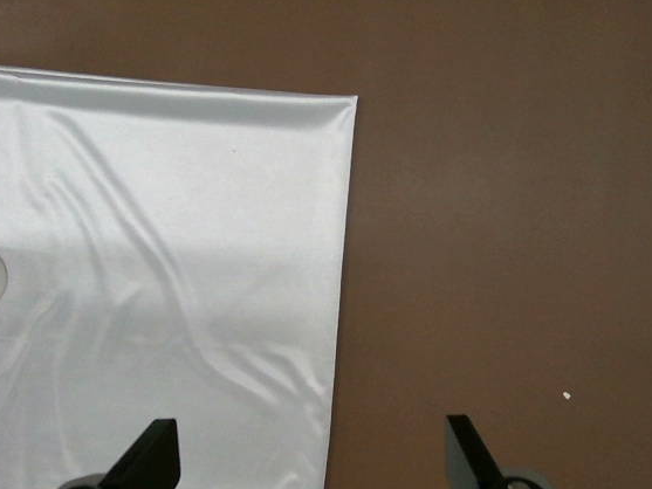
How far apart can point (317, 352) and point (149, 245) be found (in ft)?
0.843

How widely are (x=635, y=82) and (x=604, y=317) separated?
29.3cm

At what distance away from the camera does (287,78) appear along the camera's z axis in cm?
57.0

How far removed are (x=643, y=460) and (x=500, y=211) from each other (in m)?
0.378

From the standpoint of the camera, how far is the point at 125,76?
0.585m

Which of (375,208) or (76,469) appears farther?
(76,469)

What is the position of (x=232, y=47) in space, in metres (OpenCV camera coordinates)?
(-0.116, -0.245, 0.573)

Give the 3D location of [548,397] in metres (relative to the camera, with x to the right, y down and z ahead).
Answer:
(0.288, 0.198, 0.566)

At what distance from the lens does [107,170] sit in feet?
1.931

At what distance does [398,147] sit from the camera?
0.565 meters

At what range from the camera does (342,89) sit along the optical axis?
0.566 meters

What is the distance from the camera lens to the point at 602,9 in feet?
1.775

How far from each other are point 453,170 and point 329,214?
0.539ft

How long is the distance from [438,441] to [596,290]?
28.1 cm

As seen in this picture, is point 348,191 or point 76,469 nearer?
point 348,191

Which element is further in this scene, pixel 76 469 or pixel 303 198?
pixel 76 469

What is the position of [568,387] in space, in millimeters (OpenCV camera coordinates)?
(313, 185, 564)

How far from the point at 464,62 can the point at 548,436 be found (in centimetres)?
49.0

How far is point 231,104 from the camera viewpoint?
0.573 m

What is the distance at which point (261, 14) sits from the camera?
56.9 cm

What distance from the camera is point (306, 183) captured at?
572 millimetres
